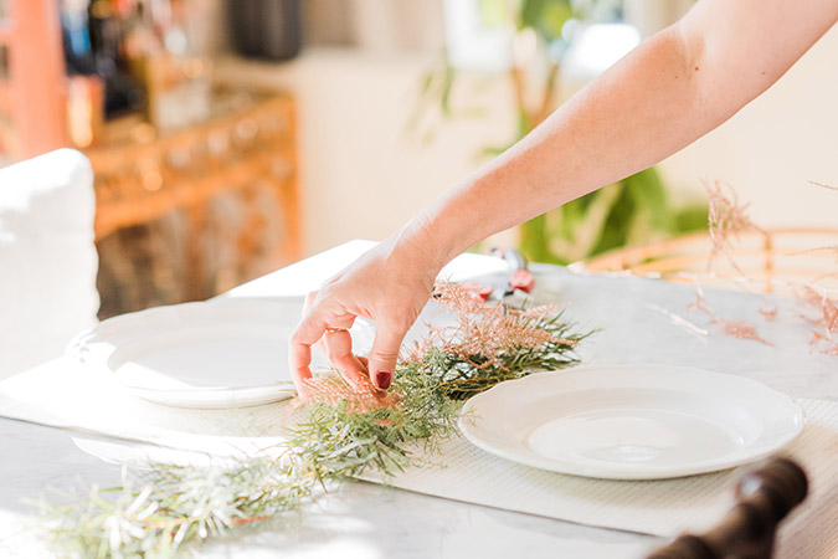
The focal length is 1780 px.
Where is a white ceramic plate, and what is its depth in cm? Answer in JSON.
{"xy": [631, 420], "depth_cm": 142.6}
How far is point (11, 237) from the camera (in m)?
1.893
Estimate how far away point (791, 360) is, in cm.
160.1
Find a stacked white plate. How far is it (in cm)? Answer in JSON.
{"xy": [202, 352], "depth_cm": 162.2}
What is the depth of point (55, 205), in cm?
192.6
